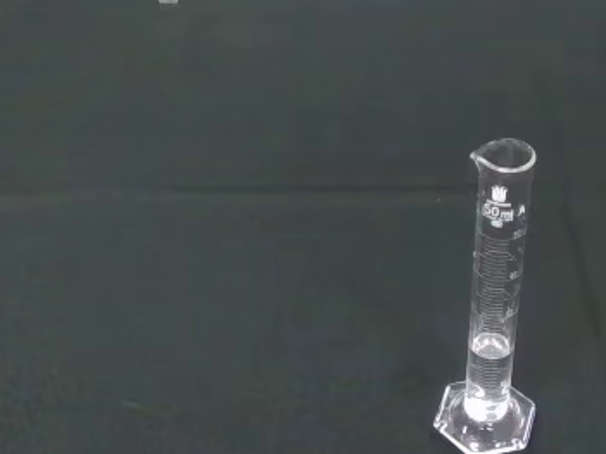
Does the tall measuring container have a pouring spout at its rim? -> Yes, it does.
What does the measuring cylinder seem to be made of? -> It seems to be made of clear glass.
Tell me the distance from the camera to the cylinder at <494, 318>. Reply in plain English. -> It's roughly 55.5 cm from the lens.
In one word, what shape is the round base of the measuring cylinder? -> Hexagonal
